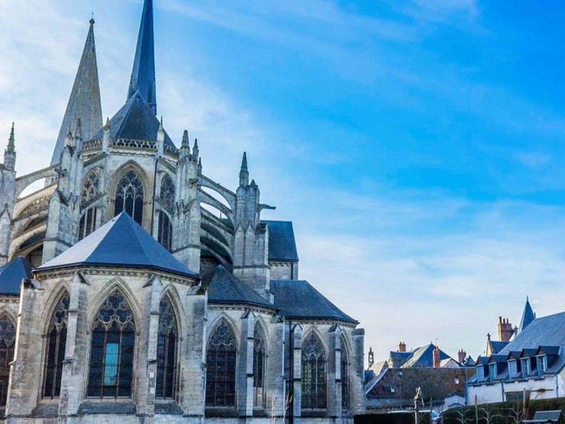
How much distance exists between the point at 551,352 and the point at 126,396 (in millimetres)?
23800

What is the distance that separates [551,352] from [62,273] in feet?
87.6

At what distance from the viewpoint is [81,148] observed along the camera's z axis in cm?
3990

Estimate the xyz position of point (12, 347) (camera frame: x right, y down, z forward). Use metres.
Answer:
(-12.90, 6.49, 33.41)

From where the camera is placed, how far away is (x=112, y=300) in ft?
97.8

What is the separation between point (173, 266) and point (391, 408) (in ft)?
97.5

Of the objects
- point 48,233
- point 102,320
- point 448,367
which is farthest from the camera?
point 448,367

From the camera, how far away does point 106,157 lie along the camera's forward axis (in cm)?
4071

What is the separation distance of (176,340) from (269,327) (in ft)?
25.2

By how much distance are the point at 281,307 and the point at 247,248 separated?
4211 mm

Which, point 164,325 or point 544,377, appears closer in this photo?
point 164,325

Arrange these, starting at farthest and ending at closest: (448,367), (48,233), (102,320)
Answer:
(448,367) > (48,233) > (102,320)

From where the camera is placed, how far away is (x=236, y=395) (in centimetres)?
3565

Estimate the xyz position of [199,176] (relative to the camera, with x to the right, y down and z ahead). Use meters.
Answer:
(-5.02, -2.16, 41.95)

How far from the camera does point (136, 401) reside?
28828mm

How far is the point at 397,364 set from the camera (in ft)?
245

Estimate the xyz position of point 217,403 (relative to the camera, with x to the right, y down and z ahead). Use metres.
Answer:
(-3.37, 9.87, 35.47)

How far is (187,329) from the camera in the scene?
3166 cm

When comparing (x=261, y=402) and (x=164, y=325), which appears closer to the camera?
(x=164, y=325)

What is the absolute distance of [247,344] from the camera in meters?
35.9

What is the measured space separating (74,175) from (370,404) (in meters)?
30.5

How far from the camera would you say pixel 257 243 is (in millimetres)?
40519
